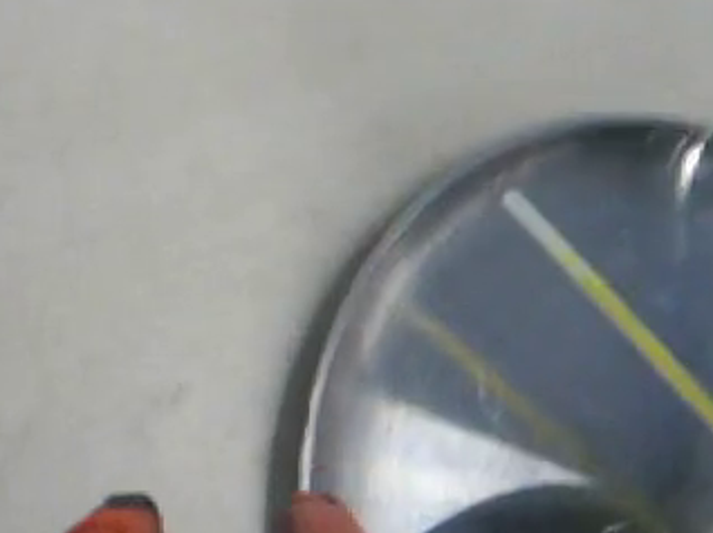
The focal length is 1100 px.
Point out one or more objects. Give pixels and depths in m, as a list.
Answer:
- plate (489, 442): 0.350 m

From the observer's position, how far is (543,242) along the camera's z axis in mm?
376

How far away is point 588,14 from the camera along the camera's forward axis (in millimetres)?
413

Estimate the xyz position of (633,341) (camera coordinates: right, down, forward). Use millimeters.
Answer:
(90, 25, 380)

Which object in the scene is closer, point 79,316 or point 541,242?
point 79,316

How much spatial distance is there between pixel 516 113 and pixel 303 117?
7.7 centimetres

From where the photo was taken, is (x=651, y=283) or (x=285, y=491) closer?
(x=285, y=491)

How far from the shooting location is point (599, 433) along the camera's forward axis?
1.202 feet

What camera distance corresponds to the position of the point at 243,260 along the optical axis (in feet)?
1.12

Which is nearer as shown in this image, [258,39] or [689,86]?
[258,39]

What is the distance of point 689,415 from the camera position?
38.1 cm

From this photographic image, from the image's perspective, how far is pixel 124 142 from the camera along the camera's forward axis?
0.34m

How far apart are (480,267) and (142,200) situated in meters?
0.11

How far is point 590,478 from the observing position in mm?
360

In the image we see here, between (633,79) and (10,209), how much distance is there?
226 millimetres

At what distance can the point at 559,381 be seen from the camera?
1.202 feet

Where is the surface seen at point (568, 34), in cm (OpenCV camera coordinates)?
(7.4, -8.2, 40.8)

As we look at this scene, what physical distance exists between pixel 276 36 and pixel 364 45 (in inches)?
1.21
